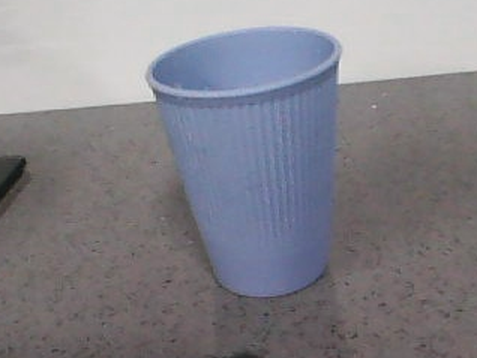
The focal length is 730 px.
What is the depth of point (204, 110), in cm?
27.8
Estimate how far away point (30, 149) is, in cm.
52.7
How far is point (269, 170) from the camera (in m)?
0.290
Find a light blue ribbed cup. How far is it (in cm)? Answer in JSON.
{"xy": [246, 98], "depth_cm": 27.1}
